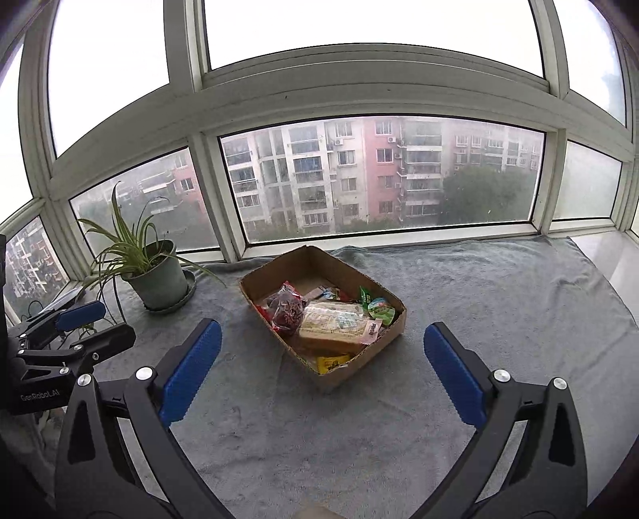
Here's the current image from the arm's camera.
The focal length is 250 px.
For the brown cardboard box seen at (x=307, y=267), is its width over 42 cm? No
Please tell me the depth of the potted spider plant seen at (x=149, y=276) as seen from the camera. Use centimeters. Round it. 40 cm
